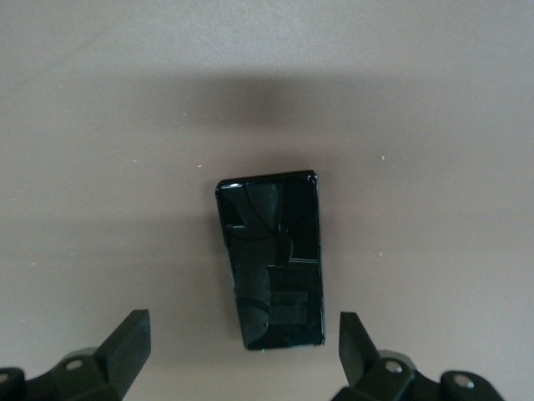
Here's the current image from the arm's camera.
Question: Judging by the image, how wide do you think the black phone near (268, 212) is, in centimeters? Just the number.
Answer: 6.7

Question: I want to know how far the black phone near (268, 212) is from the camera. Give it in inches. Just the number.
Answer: 8.9

